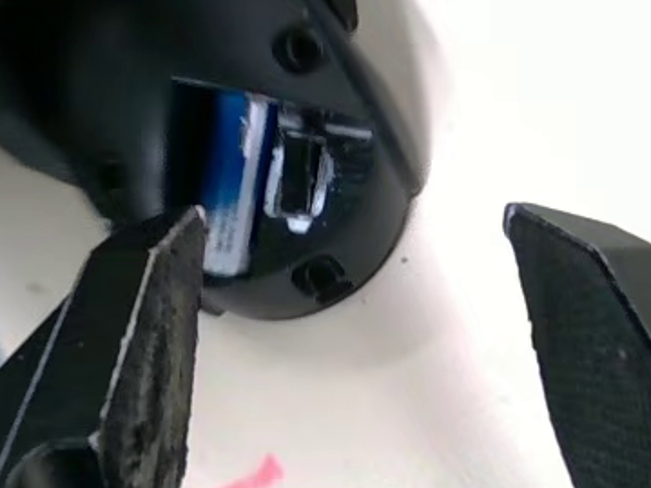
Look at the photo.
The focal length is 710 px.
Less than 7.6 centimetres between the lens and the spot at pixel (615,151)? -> No.
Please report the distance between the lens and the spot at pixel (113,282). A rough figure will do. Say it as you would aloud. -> Seven centimetres.
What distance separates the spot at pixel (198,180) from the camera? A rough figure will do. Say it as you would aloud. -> Thirteen centimetres.
